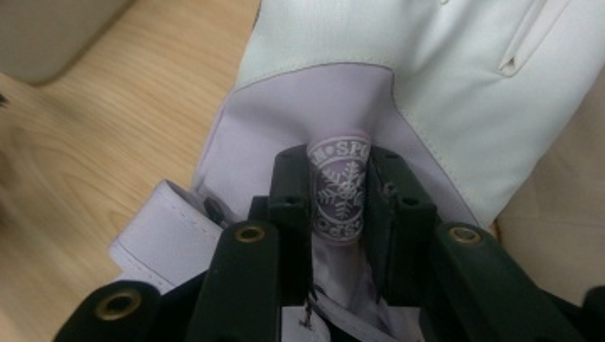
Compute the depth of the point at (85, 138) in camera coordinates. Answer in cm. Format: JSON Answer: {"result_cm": 25.2}
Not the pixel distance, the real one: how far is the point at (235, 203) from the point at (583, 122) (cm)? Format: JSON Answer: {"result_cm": 19.9}
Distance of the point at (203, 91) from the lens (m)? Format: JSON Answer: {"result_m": 0.252}
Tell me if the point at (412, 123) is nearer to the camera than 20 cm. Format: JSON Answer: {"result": true}
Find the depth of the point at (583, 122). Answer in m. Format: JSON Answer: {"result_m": 0.203}
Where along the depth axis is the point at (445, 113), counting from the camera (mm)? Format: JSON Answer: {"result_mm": 115}
